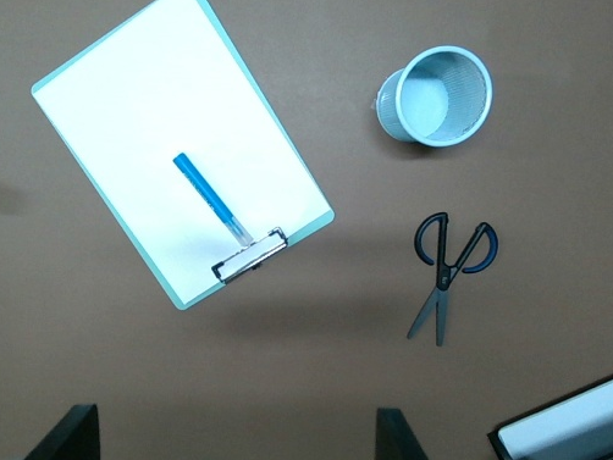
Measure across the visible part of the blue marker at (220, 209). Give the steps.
Real size: about 13.0 cm
Endpoints: (178, 157), (249, 245)
Apparent size = sqrt((249 - 178)^2 + (245 - 157)^2) = 113 px
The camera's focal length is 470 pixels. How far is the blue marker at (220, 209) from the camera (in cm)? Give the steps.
Depth = focal length * real size / apparent size = 470 * 13.0 / 113 = 54.1 cm
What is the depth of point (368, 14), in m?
0.51
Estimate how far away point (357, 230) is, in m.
0.56
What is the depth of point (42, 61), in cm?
52.6
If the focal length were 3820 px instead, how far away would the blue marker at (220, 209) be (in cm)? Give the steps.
Depth = focal length * real size / apparent size = 3820 * 13.0 / 113 = 439.5 cm
